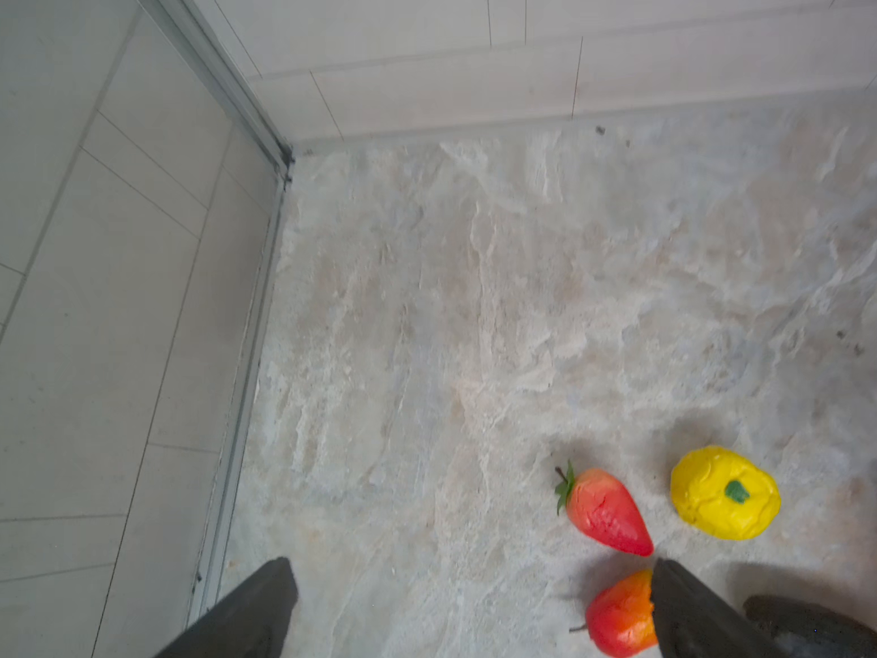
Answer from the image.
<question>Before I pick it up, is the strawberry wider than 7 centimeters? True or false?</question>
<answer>False.</answer>
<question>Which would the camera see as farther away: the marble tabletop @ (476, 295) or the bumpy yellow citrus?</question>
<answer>The marble tabletop.</answer>
